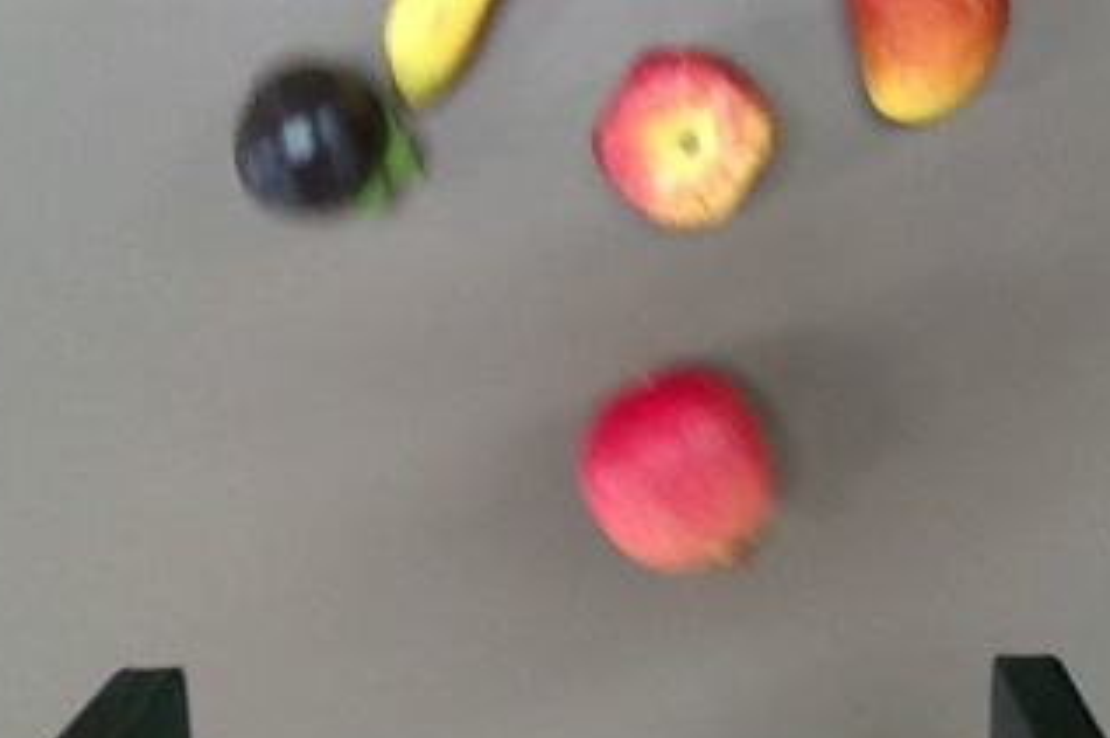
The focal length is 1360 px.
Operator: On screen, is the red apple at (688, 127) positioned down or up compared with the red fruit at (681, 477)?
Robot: up
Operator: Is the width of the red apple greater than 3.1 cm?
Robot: Yep
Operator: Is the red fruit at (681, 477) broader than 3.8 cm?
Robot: Yep
